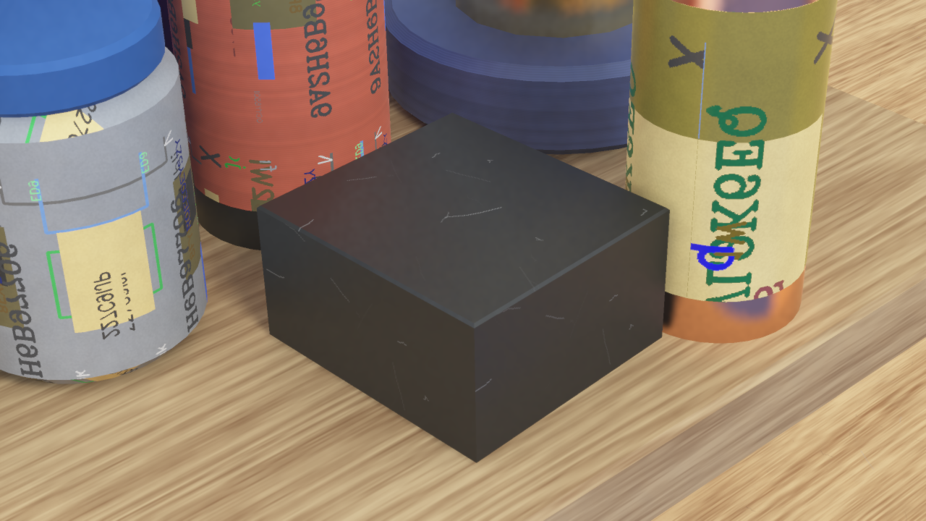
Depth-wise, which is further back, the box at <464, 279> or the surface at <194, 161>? The surface at <194, 161>
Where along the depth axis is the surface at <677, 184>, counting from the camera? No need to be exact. 45 cm
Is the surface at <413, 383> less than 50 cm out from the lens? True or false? True
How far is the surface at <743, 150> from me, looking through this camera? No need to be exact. 44 cm
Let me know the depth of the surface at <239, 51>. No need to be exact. 48 cm
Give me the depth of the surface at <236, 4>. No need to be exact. 47 cm
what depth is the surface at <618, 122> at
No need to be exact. 56 cm
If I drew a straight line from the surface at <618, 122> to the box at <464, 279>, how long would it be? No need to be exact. 16 cm
